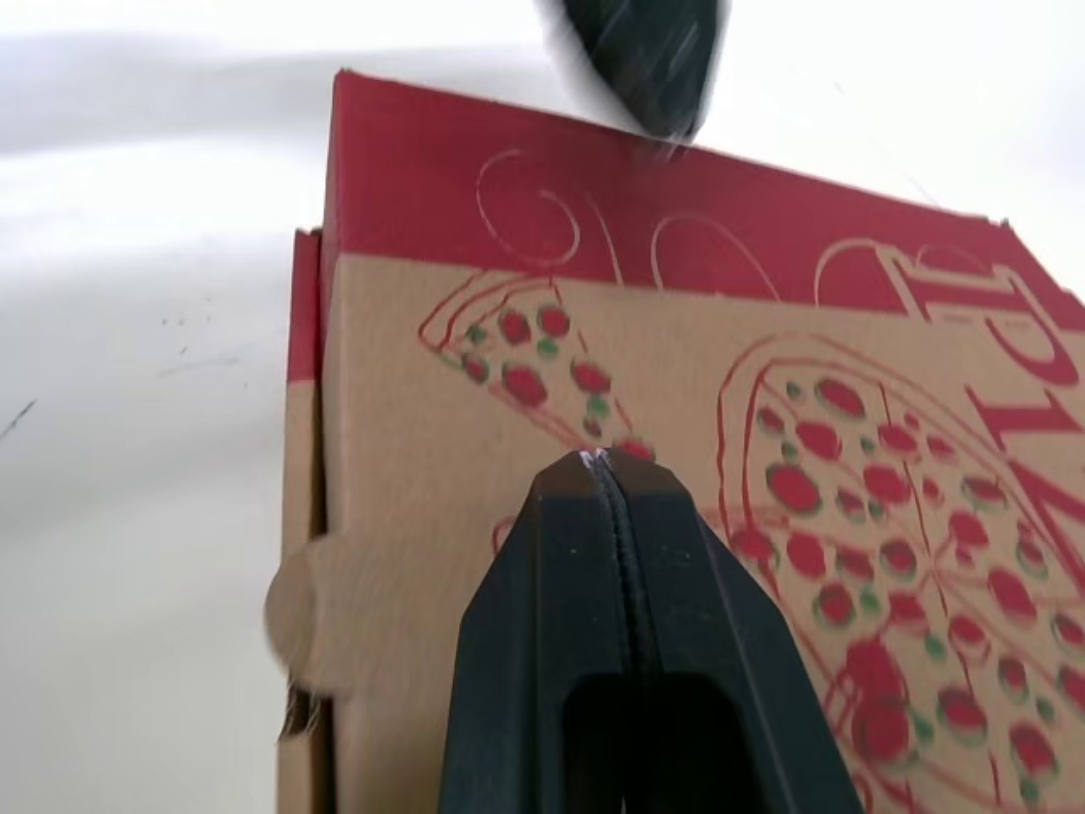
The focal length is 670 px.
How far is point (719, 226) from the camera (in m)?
0.152
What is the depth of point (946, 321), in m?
0.170
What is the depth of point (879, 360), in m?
0.151
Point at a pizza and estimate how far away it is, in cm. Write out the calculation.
Location: (502, 329)
Edges: (458, 287), (654, 450)
Apparent size = √((654 − 458)² + (450 − 287)²) = 255 px
Physical size ≈ 4.4 cm
Distance from the camera = focal length × physical size / apparent size = 670 × 4.4 / 255 = 11.6 cm
